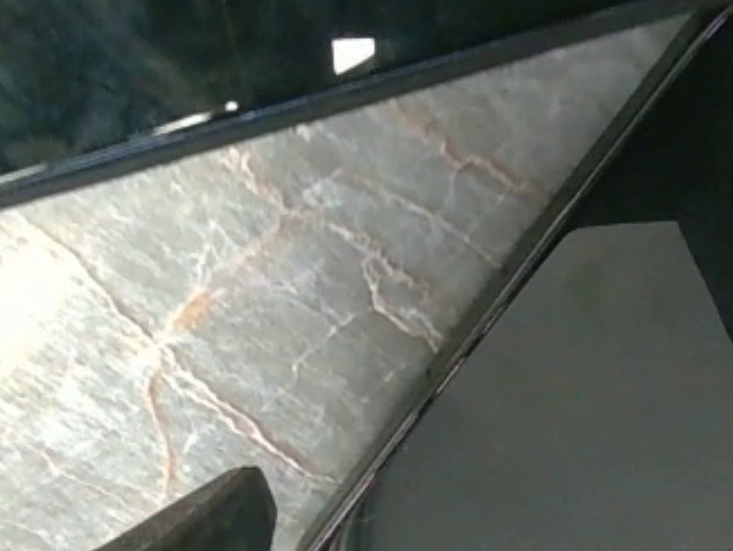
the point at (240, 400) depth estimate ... 181 mm
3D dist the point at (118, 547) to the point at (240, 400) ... 67 mm
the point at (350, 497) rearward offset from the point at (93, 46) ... 48 mm
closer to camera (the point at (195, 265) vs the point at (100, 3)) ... the point at (100, 3)
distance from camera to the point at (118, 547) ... 114 mm
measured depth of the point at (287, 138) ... 150 mm
